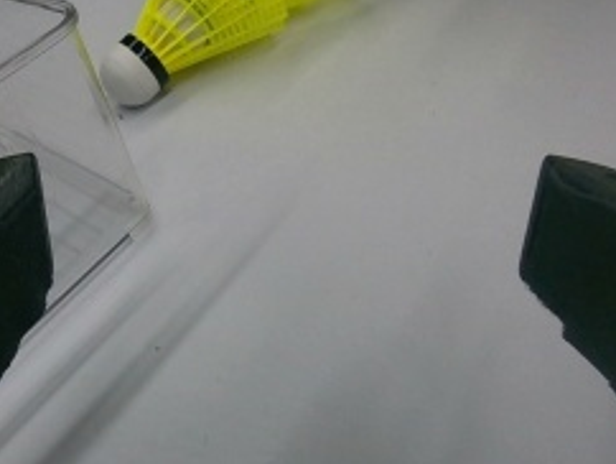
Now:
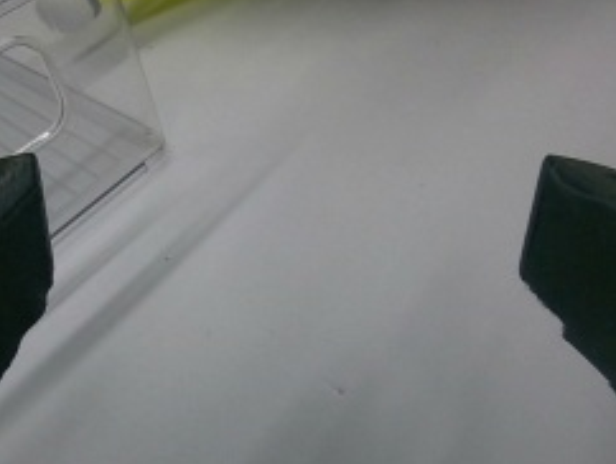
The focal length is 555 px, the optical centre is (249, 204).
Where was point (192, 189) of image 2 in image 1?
[181, 263]
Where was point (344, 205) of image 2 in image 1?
[346, 278]
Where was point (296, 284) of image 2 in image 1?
[298, 375]
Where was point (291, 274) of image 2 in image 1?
[292, 363]
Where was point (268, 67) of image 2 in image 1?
[257, 117]
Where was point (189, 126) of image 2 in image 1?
[176, 187]
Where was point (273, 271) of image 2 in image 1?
[273, 360]
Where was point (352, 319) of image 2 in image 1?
[362, 418]
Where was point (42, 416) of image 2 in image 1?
out of view
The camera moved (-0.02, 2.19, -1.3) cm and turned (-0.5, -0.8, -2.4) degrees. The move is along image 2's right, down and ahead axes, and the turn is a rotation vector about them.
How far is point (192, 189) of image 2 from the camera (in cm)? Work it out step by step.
In image 1: (181, 263)
Lens distortion: small
With the camera's turn undone = (181, 263) rotated by (0.5, 0.8, 2.4) degrees = (187, 255)
Shift in y = 255 - 189 = 66 px
Pixels from centre = 255 - 204 = 51 px
Depth = (focal length * move down - pixels from centre * move ahead) / shift = (555 * 2.19 - 51 * (-1.3)) / 66 = (1215.45 - (-66.3)) / 66 = 1281.75 / 66 = 19.4 cm
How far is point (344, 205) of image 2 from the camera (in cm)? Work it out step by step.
In image 1: (346, 278)
Lens distortion: small
With the camera's turn undone = (346, 278) rotated by (0.5, 0.8, 2.4) degrees = (351, 277)
Shift in y = 277 - 205 = 72 px
Pixels from centre = 277 - 204 = 73 px
Depth = (focal length * move down - pixels from centre * move ahead) / shift = (555 * 2.19 - 73 * (-1.3)) / 72 = (1215.45 - (-94.9)) / 72 = 1310.35 / 72 = 18.2 cm
